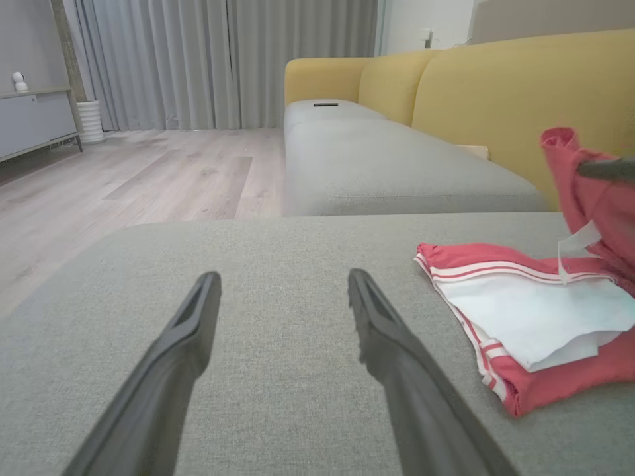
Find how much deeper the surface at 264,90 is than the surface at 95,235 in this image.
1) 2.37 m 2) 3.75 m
1) 2.37 m
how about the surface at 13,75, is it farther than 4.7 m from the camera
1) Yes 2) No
2) No
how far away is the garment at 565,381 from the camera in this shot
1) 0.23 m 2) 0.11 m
1) 0.23 m
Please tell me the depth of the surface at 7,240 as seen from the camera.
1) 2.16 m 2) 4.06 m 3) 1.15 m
3) 1.15 m
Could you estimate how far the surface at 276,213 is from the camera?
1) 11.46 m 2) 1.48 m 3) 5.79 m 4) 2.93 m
2) 1.48 m
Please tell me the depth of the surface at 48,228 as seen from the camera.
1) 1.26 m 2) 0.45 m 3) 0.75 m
1) 1.26 m
